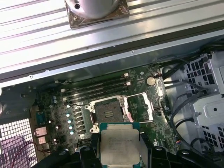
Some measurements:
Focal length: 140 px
the cpu cover at column 142, row 107 further than 70 centimeters from cam
Write 1 for yes and 0 for no.

0

Which is closer to where the photo was taken from, the spot at pixel column 61, row 162 or the spot at pixel column 11, row 45?

The spot at pixel column 61, row 162.

Need depth of the spot at pixel column 72, row 162 from the camera. Measure in cm.

Around 10.0 centimeters.

Is it more than 30 centimeters from the camera to the spot at pixel column 121, row 11? Write 1 for yes and 0 for no.

1

Estimate the distance between the camera and the spot at pixel column 117, row 85. Measure in cm.

Around 32.5 centimeters.

The spot at pixel column 96, row 125 and the spot at pixel column 101, row 145: which is further from the camera?

The spot at pixel column 96, row 125.

